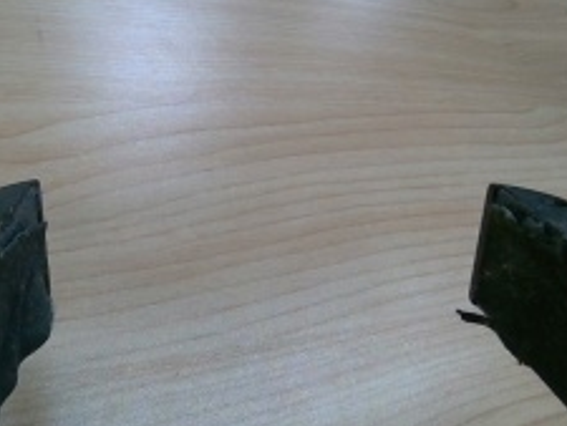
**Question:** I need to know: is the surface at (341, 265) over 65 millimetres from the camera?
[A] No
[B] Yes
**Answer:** [B]

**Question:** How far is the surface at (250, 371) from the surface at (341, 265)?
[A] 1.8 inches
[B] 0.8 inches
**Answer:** [A]

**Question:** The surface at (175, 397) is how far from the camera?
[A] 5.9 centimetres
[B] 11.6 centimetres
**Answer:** [B]

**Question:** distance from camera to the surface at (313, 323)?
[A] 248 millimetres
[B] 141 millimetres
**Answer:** [B]

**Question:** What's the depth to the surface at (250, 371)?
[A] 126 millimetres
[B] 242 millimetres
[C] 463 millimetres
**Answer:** [A]

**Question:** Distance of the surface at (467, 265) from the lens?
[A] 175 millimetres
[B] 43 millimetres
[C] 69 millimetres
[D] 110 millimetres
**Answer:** [A]

